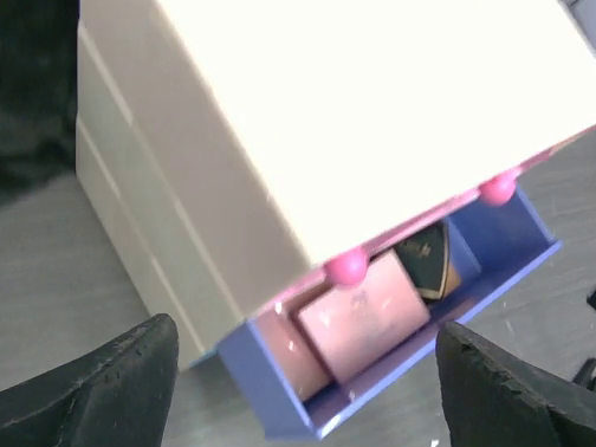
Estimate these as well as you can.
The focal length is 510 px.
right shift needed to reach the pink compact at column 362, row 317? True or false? True.
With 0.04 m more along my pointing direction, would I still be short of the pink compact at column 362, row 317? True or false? True.
